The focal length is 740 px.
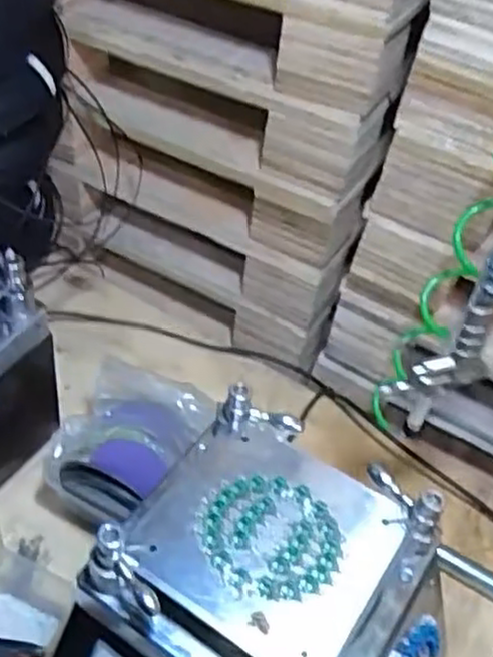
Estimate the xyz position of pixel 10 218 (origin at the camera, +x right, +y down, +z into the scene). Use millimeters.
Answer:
(-322, -149, 985)

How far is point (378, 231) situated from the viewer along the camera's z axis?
0.988m

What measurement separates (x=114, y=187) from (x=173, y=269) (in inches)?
6.86

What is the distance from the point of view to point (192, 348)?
3.576 feet

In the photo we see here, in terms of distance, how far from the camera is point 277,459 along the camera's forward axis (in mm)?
626

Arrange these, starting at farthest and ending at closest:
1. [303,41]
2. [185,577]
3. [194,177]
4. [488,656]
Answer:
[194,177] > [303,41] > [488,656] > [185,577]

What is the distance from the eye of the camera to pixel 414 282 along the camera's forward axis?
1.000 meters

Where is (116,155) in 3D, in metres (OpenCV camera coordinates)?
(-0.215, -0.282, 1.210)

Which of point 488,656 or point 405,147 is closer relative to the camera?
point 488,656

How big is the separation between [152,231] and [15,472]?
0.532 metres

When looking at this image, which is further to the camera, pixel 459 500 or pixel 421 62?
pixel 459 500

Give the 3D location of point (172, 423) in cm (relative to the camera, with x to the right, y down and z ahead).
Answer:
(-8.3, 10.6, 81.6)

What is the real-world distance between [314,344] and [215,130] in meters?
0.366

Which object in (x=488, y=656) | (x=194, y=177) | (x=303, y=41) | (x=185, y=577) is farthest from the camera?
(x=194, y=177)

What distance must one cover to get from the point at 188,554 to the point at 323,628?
109 mm

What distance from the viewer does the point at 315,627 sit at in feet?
1.711

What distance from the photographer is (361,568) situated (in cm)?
56.4

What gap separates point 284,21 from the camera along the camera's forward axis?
89.9cm

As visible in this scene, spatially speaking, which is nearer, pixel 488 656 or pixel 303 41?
pixel 488 656

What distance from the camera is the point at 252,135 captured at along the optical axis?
43.66 inches

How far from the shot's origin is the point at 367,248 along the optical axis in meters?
1.013

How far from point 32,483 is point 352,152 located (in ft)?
1.872

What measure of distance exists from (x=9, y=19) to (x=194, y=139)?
1.093 feet
